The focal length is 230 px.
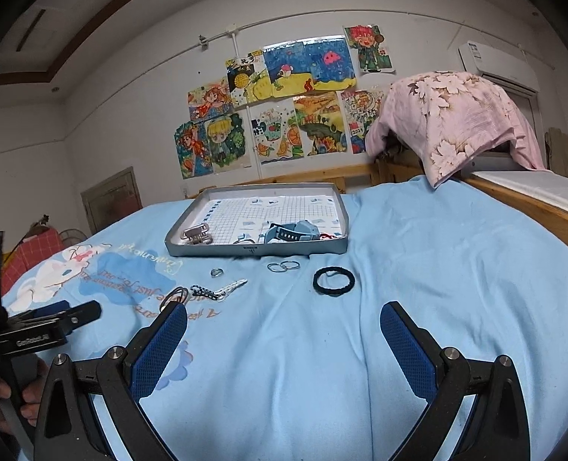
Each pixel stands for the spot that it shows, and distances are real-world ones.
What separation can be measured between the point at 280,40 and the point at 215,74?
1.489 ft

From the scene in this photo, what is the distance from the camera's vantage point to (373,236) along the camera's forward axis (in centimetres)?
35.2

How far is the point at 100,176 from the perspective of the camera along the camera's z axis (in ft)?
5.049

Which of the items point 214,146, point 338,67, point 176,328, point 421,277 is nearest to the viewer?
point 176,328

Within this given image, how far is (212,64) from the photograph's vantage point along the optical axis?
1.136 m

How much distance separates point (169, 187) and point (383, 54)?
164.7cm

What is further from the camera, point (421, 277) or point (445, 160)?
point (445, 160)

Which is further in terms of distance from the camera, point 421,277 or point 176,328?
point 421,277

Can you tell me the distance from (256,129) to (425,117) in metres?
0.986

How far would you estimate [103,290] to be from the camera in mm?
272

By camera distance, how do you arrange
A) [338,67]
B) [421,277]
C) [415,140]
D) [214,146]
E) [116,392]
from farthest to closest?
1. [214,146]
2. [338,67]
3. [415,140]
4. [421,277]
5. [116,392]

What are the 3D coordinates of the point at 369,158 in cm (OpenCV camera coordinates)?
(48.3, -40.8, 120.1)

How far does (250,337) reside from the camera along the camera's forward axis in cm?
20.1

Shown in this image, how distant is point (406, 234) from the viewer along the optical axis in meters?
0.295

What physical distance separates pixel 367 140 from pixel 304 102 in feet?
1.367

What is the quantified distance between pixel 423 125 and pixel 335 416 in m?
0.632

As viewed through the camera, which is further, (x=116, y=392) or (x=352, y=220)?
(x=352, y=220)

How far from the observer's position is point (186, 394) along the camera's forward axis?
0.411 ft

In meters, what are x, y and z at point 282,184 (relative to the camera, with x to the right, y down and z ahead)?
(-0.003, -0.117, 0.577)

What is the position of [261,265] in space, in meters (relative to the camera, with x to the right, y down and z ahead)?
(-0.035, 0.054, 0.358)

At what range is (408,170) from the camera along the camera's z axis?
0.814 m

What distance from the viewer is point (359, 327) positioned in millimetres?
196

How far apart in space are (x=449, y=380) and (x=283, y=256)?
33.9 cm
